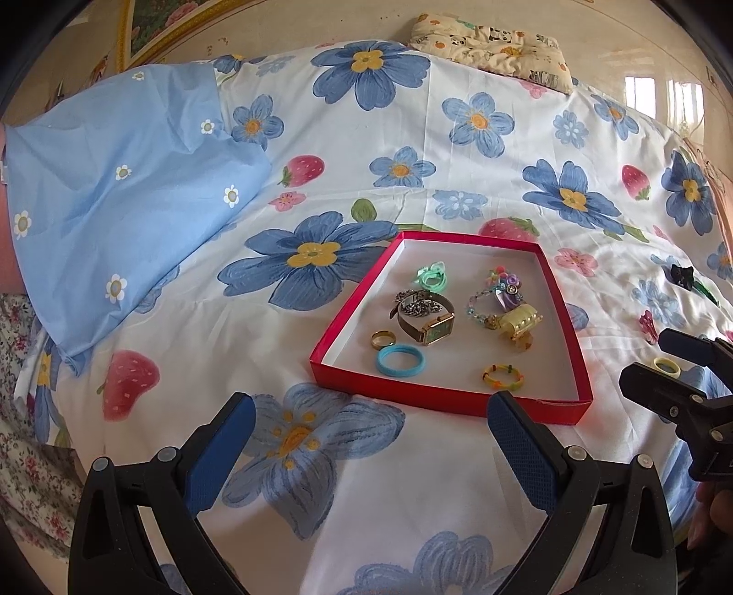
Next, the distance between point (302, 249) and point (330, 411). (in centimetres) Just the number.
31.0
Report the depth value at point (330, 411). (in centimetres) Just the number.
18.6
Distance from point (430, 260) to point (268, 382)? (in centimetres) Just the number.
27.3
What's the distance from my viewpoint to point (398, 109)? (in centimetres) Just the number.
52.0
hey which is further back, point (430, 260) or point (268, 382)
point (430, 260)
